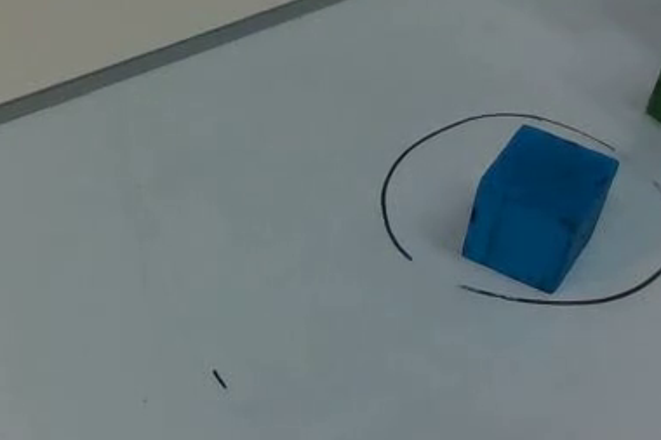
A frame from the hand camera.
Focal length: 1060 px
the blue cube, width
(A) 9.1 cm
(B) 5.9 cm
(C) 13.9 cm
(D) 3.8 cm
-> (B) 5.9 cm
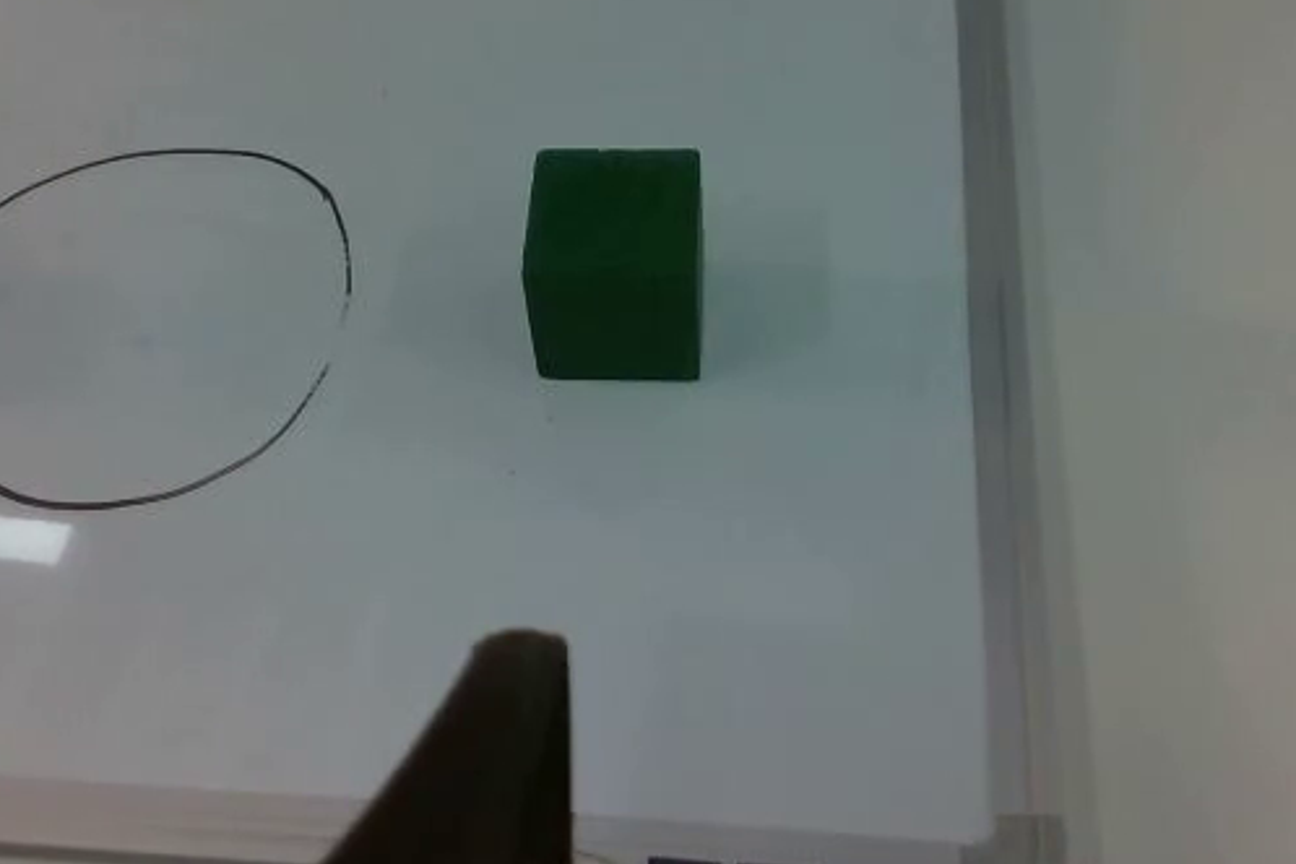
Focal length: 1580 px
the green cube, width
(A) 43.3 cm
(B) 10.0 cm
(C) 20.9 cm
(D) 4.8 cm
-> (D) 4.8 cm
